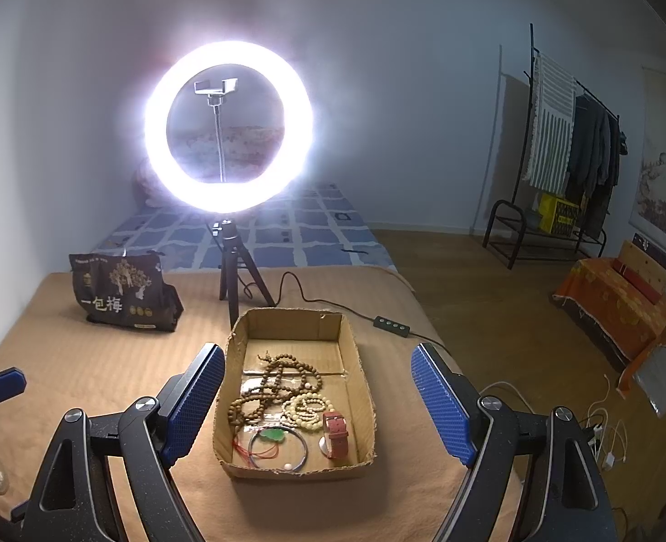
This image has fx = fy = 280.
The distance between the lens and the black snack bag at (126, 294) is 16.0 inches.
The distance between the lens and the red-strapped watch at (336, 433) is 10.3 inches.
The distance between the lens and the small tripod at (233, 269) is 17.3 inches.
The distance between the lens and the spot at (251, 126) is 13.3 inches.
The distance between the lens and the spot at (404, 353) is 18.2 inches.
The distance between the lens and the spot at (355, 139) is 61.6 inches.
